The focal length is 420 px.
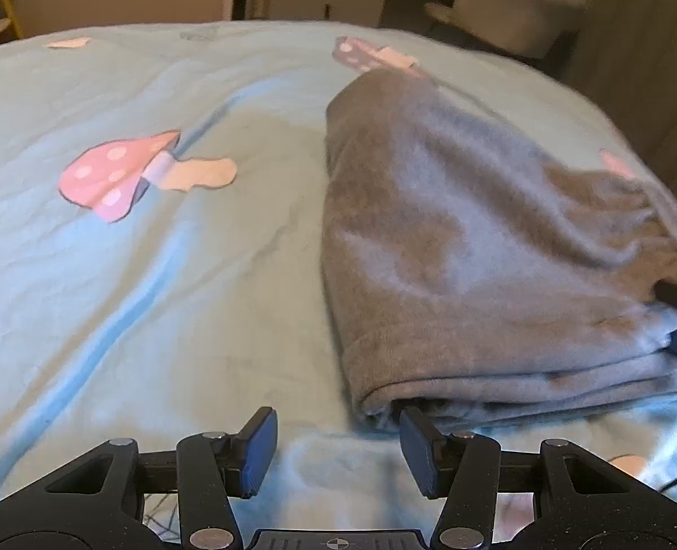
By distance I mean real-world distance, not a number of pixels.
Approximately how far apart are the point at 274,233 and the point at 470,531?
0.747 ft

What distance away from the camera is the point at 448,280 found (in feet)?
0.742

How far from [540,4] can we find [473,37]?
0.970 ft

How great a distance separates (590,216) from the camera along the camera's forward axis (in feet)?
0.960

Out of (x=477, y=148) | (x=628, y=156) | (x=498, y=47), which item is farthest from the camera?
(x=498, y=47)

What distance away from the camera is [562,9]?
1079 millimetres

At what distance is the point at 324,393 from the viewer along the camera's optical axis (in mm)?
205

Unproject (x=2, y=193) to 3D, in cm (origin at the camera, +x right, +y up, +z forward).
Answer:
(-25.5, 7.0, 24.9)

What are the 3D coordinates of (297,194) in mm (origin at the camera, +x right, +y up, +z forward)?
(-28, 57, 297)

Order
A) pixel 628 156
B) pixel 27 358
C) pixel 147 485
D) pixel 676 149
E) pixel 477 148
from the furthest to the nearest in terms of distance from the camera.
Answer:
pixel 676 149 → pixel 628 156 → pixel 477 148 → pixel 27 358 → pixel 147 485

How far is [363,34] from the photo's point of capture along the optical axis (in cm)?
59.3

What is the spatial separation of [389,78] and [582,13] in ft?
4.566

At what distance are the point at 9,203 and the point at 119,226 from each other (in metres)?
0.104

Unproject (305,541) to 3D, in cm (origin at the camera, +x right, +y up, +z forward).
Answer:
(-0.5, -4.2, 5.9)

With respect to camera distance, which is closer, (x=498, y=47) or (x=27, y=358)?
(x=27, y=358)

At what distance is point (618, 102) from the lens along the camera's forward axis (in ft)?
3.839

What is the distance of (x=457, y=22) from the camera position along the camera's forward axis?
1.275 meters

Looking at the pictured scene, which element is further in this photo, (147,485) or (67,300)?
(67,300)

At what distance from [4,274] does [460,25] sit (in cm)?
151.7

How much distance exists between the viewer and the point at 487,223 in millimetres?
259

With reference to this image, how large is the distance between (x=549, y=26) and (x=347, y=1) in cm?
69.1

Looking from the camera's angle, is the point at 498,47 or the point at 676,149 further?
the point at 498,47

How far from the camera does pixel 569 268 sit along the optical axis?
264mm
